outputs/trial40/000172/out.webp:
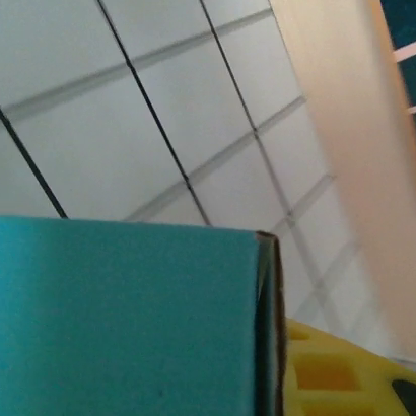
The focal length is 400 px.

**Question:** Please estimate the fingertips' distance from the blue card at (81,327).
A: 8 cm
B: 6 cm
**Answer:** B

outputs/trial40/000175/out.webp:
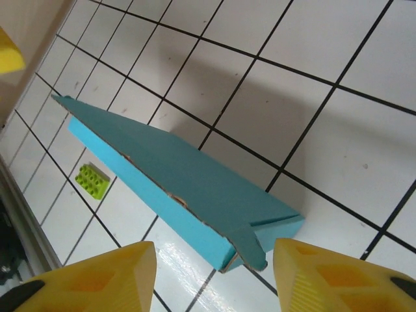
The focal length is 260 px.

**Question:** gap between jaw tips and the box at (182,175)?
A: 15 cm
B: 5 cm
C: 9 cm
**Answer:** C

